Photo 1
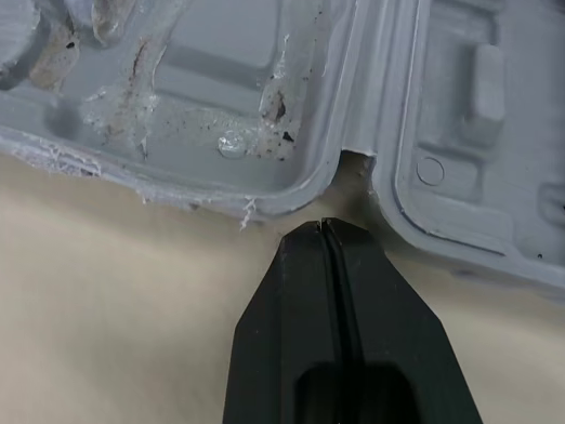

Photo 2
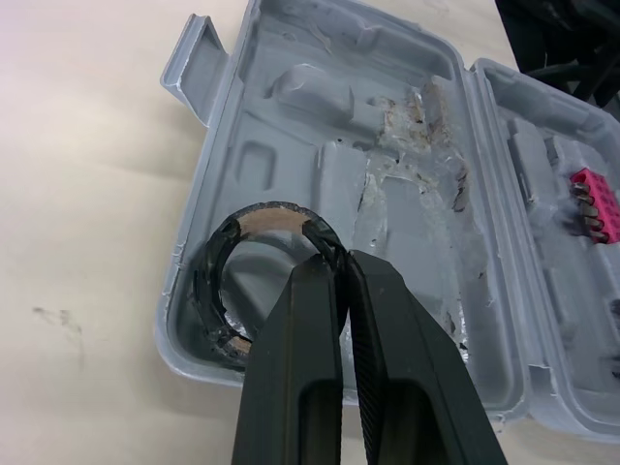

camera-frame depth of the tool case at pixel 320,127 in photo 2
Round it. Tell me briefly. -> 17cm, roughly.
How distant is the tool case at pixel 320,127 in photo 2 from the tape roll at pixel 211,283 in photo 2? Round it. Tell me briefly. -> Close to 9cm.
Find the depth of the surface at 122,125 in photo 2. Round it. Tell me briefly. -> Roughly 14cm from the viewpoint.
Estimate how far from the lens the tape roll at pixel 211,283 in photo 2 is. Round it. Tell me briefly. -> Somewhere near 10cm.
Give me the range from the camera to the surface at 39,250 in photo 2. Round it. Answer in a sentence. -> Its depth is about 11cm.
